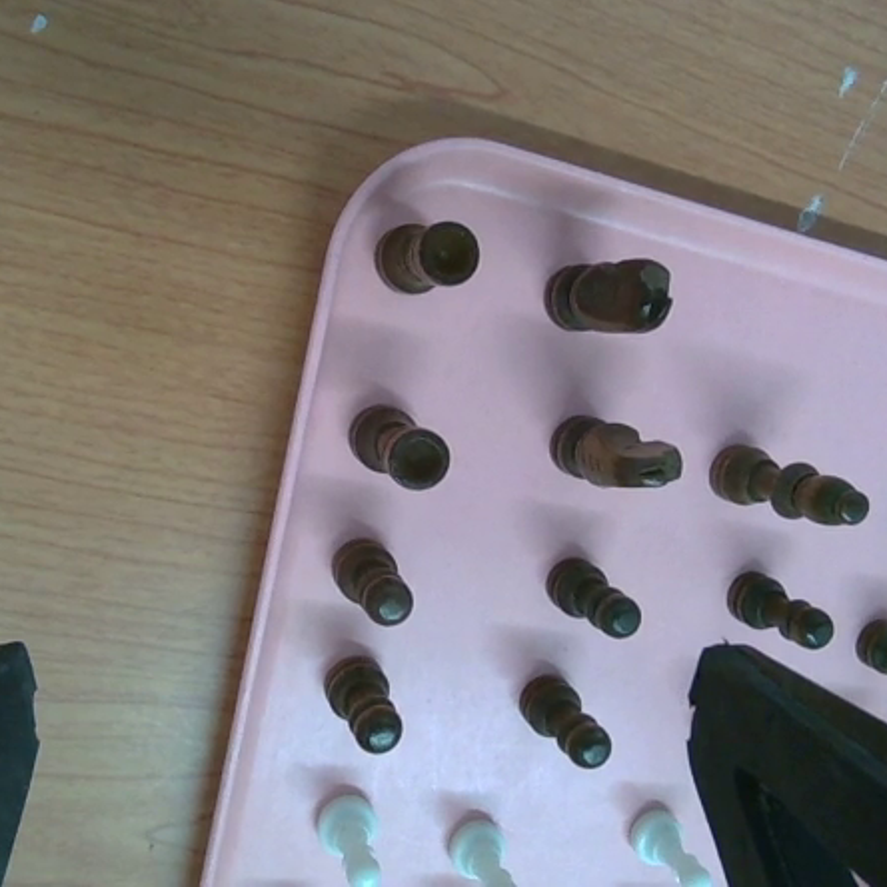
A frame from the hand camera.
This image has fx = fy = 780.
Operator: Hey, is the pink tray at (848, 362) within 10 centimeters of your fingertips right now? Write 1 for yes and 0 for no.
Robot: 0
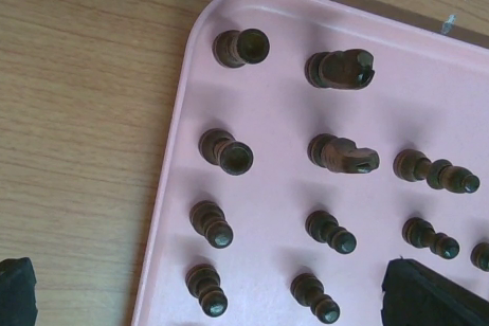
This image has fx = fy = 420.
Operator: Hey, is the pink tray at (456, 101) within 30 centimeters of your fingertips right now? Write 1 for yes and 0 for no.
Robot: 1
